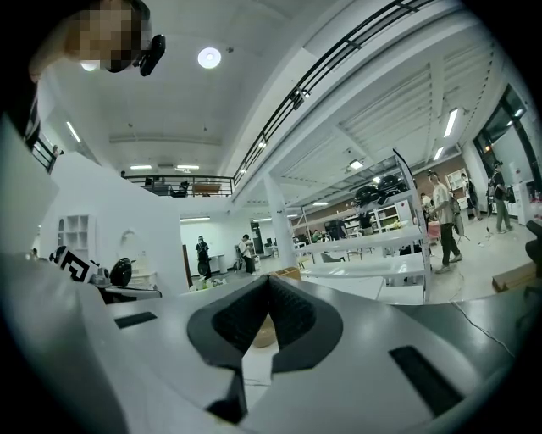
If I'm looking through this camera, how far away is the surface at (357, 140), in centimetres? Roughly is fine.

Around 216 cm.

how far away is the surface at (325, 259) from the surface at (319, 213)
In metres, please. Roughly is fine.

Around 4.67 m.

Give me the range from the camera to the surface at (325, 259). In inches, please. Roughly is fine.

Around 97 in.

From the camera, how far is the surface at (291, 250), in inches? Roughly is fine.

Around 90 in.

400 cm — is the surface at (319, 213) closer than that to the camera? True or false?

False.

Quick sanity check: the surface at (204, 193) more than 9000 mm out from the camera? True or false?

False.

